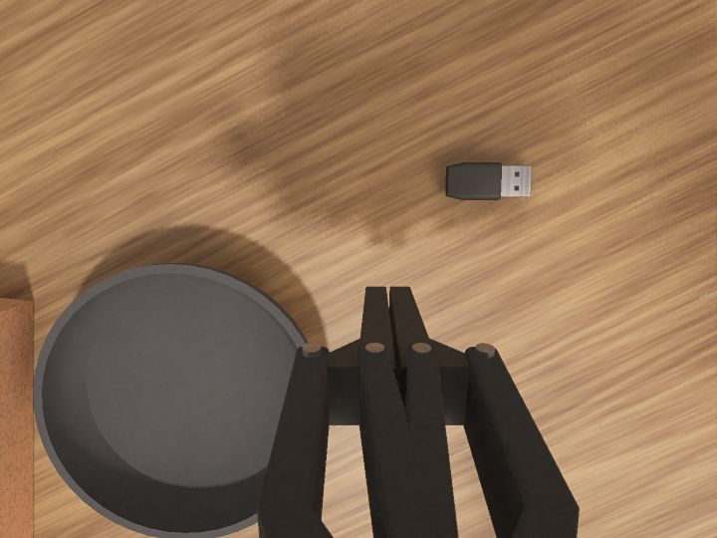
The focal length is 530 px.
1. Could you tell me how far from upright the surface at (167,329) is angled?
90°.
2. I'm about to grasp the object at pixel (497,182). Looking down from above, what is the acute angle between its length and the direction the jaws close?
0°.
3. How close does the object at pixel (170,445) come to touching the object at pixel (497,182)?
7.6 cm.
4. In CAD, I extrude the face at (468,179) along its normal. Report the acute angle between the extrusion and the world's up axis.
1°.
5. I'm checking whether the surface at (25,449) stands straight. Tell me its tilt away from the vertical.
0°.
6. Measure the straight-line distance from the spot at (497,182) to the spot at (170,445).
17.3 cm.
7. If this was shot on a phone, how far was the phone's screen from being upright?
81°.
